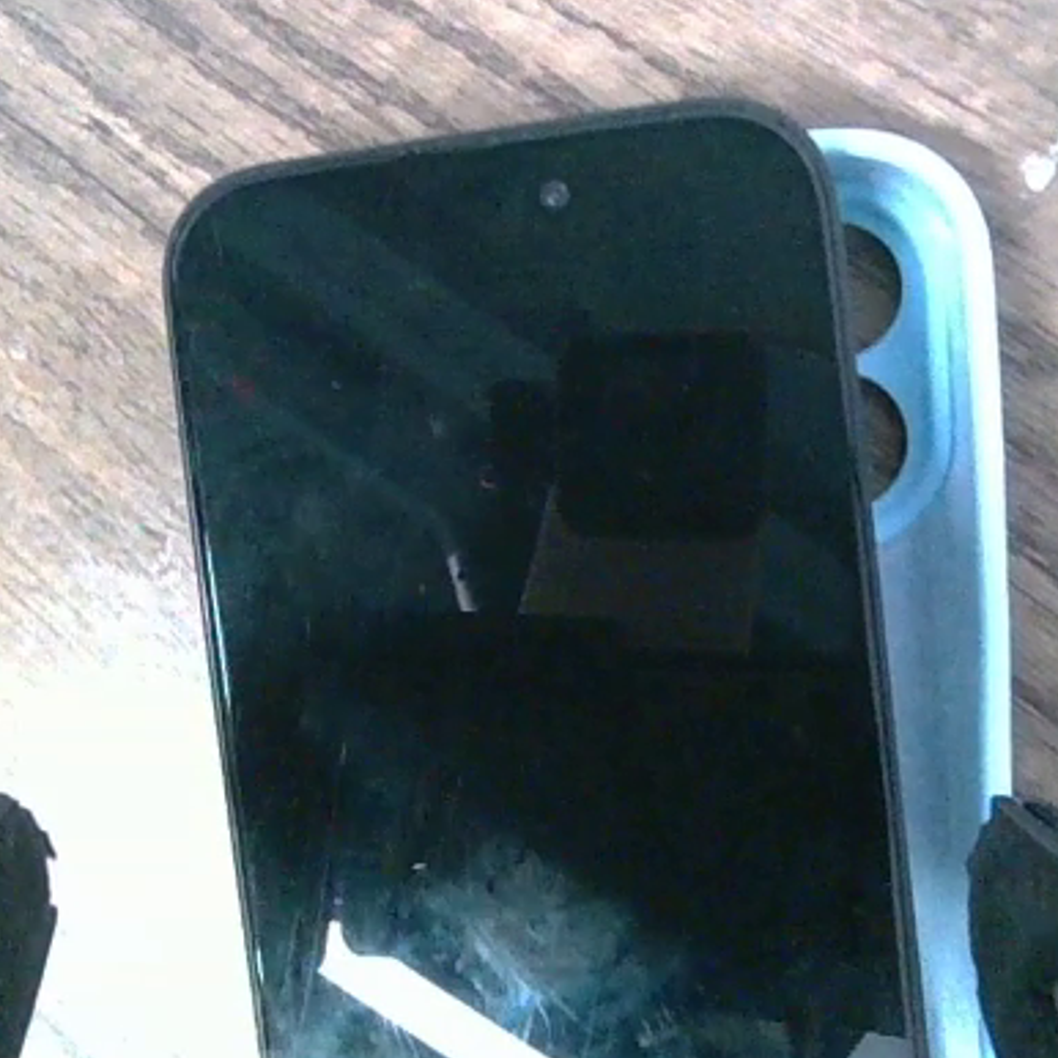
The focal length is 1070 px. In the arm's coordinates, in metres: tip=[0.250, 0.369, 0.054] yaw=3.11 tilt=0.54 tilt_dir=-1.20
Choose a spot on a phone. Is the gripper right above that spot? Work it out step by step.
Phone: pixel (524, 404)
Where the gripper would land: (545, 816)
Gap right in the picture ≈ -0.001 m
Gap up in the picture ≈ 0.043 m
Picture right, in the arm's axes = (cos(yaw), sin(yaw)) = (cos(3.11), sin(3.11)) = (-1.000, 0.032)
Picture up, in the arm's axes = (-sin(yaw), cos(yaw)) = (-0.032, -1.000)
Move = gap right × picture right + gap up × picture up = -0.001 × (-1.000, 0.032) + 0.043 × (-0.032, -1.000) = (0.000, -0.043) m
Goal = tip + move = (0.250, 0.369) + (0.000, -0.043) = (0.250, 0.326) m
Length of the move = √(0.000² + (-0.043)²) = 0.043 m
Lined up (within 0.02 m)? 0.043 ≥ 0.02, so no
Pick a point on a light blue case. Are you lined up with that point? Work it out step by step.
Light blue case: pixel (944, 508)
Where the gripper would land: (545, 816)
Gap right in the picture ≈ 0.042 m
Gap up in the picture ≈ 0.033 m
Picture right, in the arm's axes = (cos(yaw), sin(yaw)) = (cos(3.11), sin(3.11)) = (-1.000, 0.032)
Picture up, in the arm's axes = (-sin(yaw), cos(yaw)) = (-0.032, -1.000)
Move = gap right × picture right + gap up × picture up = 0.042 × (-1.000, 0.032) + 0.033 × (-0.032, -1.000) = (-0.043, -0.032) m
Goal = tip + move = (0.250, 0.369) + (-0.043, -0.032) = (0.207, 0.337) m
Length of the move = √((-0.043)² + (-0.032)²) = 0.054 m
Lined up (within 0.02 m)? 0.054 ≥ 0.02, so no
